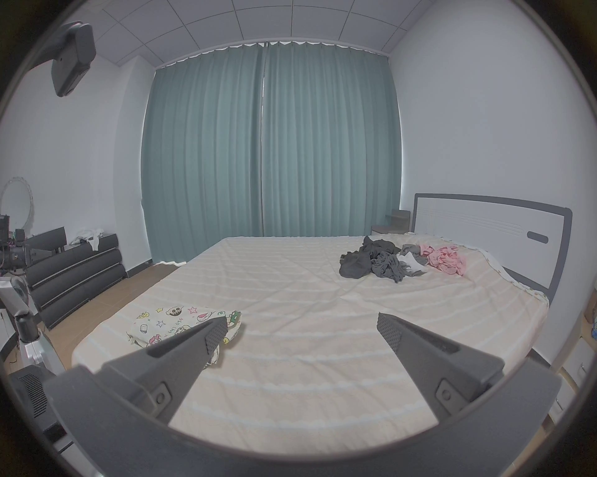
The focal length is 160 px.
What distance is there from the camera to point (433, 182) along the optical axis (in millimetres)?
1214

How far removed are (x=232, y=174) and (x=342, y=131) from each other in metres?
1.318

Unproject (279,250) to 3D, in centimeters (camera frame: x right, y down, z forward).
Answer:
(-13.2, 8.4, 113.0)

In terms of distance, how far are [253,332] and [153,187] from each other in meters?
2.273

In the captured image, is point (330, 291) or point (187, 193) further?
point (187, 193)

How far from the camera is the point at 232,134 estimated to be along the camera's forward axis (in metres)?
1.510

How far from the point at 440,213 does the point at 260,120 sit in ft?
6.624

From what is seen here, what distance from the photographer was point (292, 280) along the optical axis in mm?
704

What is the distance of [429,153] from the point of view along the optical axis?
1201mm

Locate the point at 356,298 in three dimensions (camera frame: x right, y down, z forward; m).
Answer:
(0.210, 0.213, 0.536)

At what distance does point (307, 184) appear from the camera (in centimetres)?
169.0

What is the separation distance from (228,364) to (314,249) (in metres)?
0.917

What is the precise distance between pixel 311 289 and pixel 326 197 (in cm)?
131.9

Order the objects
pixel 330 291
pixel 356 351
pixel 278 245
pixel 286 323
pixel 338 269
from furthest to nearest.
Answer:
pixel 278 245 > pixel 338 269 > pixel 330 291 > pixel 286 323 > pixel 356 351

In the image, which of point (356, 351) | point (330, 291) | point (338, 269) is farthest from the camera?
point (338, 269)

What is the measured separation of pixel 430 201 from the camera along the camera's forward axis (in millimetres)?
1251

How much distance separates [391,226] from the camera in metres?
1.884

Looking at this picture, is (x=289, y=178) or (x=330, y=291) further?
(x=289, y=178)

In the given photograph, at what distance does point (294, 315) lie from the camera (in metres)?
0.474

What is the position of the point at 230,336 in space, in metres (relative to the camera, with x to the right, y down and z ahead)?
(-0.162, 0.235, 0.333)

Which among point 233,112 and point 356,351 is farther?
point 233,112

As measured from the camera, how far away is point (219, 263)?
0.886 meters

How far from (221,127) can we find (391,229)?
7.585 feet
